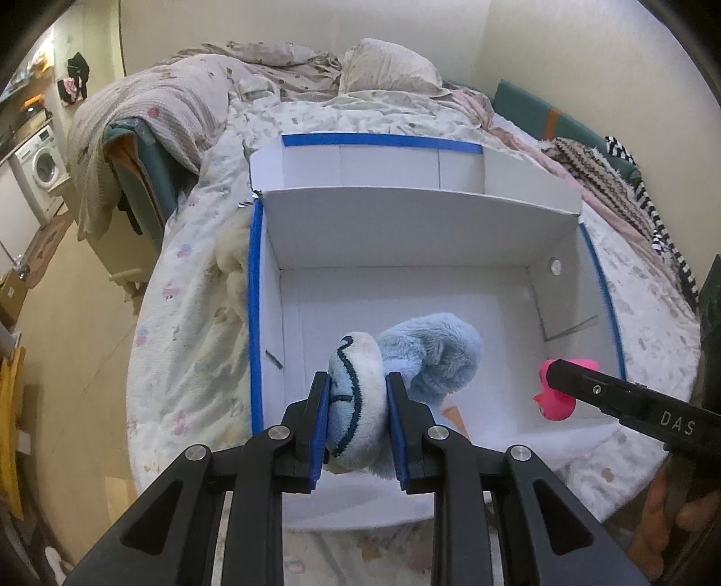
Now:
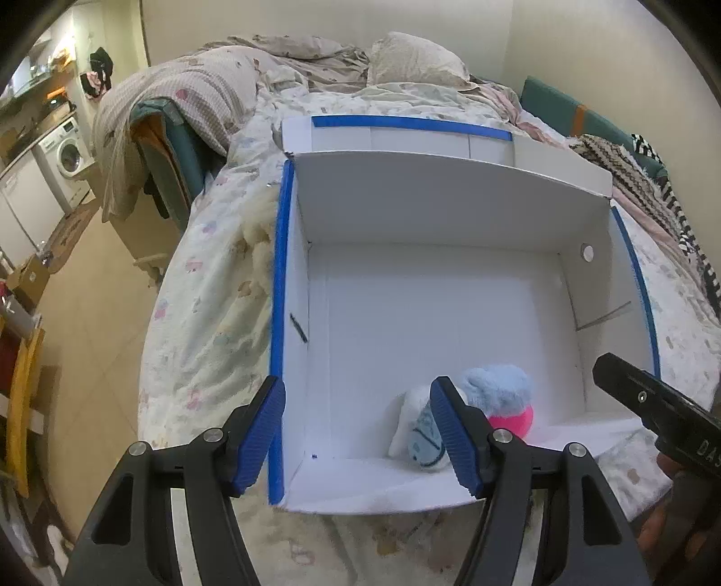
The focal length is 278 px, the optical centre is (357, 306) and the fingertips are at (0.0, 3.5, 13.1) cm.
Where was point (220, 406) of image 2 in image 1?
[206, 430]
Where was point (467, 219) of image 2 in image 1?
[434, 244]
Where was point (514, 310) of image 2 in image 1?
[481, 327]
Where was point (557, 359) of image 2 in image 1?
[524, 370]
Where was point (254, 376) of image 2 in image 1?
[235, 400]
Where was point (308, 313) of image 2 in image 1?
[283, 338]
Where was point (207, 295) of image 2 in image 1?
[185, 322]
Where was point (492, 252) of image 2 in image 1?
[459, 270]
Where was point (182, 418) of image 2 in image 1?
[171, 443]
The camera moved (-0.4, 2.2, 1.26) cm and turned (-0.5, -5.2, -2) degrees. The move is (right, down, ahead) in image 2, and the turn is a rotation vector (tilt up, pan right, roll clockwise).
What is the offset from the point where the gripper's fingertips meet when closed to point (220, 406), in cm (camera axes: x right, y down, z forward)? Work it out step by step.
Same point in image 1: (206, 430)
Lens distortion: too large to triangulate
Depth ~ 23.1 cm
Right of the camera ~ -13.2 cm
Down from the camera ~ 9.6 cm
From the fingertips = (right, down, depth) - fingertips = (-13.2, 9.6, 23.1) - (0.0, 3.5, 13.1) = (-13.2, 6.1, 10.0) cm
Between the fingers? no
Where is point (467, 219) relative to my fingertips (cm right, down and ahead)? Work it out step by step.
Same point in image 1: (434, 244)
Lens distortion: too large to triangulate
Depth ~ 25.4 cm
Right of the camera ~ 11.1 cm
Down from the camera ~ -8.7 cm
From the fingertips = (right, down, depth) - fingertips = (11.1, -8.7, 25.4) - (0.0, 3.5, 13.1) = (11.1, -12.2, 12.3) cm
Between the fingers? no
